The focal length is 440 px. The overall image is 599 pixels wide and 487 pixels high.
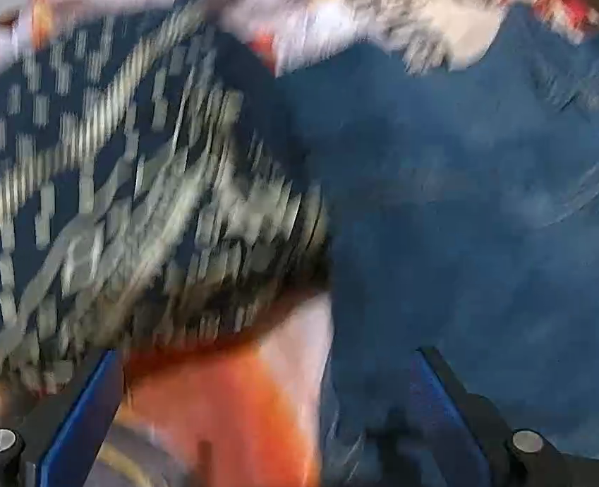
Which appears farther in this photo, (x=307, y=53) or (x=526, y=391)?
(x=307, y=53)

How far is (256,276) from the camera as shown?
0.199 meters

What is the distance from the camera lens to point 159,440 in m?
0.203

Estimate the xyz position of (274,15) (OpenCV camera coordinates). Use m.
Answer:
(-0.025, -0.257, 0.443)

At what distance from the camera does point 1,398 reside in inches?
7.67

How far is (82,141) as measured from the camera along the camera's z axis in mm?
218

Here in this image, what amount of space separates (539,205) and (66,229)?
236 mm

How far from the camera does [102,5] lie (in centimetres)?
35.5

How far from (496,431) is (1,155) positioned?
0.827ft

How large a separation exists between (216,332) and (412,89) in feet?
0.578

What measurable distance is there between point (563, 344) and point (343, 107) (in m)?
0.161

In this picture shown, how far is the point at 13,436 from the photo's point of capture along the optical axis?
66mm

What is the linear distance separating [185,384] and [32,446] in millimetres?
164

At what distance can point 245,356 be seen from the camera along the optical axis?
0.235 metres

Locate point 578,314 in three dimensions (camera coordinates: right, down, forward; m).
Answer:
(0.137, 0.034, 0.177)

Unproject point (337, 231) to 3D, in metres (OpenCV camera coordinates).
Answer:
(0.018, -0.006, 0.198)

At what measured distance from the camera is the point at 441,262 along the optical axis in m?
0.180

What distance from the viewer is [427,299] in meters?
0.178

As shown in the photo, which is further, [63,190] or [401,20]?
[401,20]

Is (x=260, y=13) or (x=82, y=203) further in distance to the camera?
(x=260, y=13)

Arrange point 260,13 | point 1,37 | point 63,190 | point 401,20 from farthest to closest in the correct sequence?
1. point 1,37
2. point 260,13
3. point 401,20
4. point 63,190

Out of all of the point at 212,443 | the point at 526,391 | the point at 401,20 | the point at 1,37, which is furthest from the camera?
the point at 1,37

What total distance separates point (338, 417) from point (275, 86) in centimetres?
17.6
